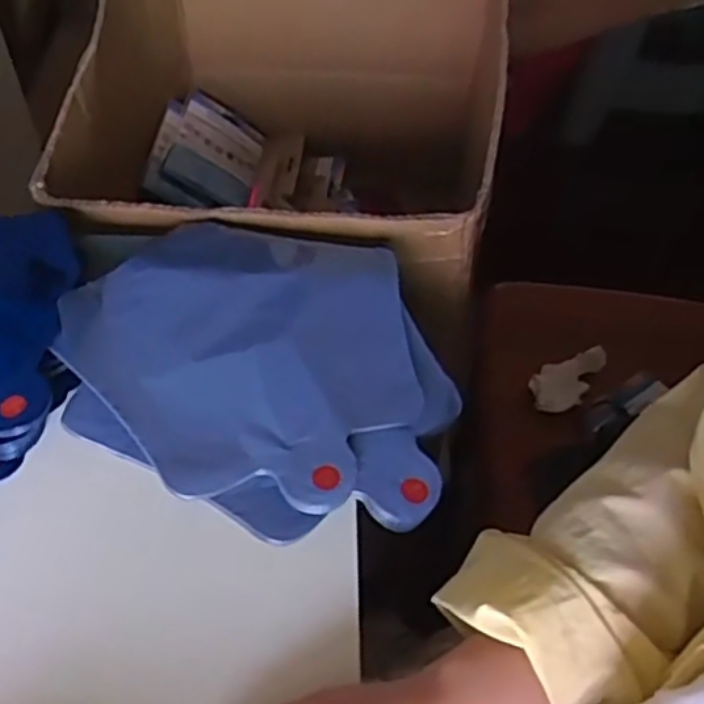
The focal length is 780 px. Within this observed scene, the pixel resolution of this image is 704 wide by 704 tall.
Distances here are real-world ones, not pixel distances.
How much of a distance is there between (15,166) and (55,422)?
1.106 m

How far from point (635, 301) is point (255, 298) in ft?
2.409

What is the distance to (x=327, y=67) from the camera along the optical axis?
3.607ft

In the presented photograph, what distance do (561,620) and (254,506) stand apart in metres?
0.175

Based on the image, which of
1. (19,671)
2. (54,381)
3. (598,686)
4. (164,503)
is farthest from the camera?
(54,381)

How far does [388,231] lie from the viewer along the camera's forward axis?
2.061 ft

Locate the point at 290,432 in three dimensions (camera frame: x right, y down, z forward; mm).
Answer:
(-37, 48, 459)

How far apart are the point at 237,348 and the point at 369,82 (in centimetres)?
73.3

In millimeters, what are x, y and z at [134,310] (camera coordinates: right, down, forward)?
(-147, -28, 516)

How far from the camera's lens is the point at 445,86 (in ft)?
3.839

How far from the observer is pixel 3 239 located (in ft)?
1.867

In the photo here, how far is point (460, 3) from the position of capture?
3.481ft

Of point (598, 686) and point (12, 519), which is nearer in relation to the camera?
point (598, 686)

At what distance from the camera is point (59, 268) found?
55.4cm

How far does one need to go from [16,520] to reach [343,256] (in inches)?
11.44

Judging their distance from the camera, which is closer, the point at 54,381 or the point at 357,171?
the point at 54,381

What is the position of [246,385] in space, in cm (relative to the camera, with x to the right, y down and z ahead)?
(-6.6, 2.1, 47.8)

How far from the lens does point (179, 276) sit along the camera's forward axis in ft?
1.786

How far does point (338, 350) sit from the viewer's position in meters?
0.502

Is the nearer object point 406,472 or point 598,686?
point 598,686

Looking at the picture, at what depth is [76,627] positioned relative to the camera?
0.396 metres

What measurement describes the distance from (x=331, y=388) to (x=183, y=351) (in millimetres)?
100

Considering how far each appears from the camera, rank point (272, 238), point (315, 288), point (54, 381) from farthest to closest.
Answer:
point (272, 238) → point (315, 288) → point (54, 381)
